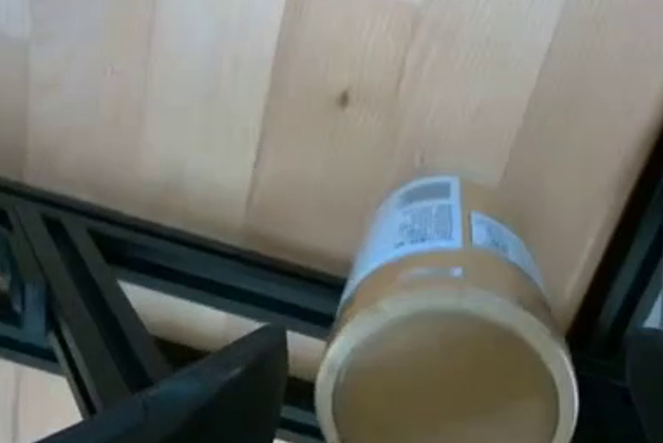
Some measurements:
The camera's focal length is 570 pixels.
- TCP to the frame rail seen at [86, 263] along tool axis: 8 cm.
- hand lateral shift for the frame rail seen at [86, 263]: Left 11 cm.
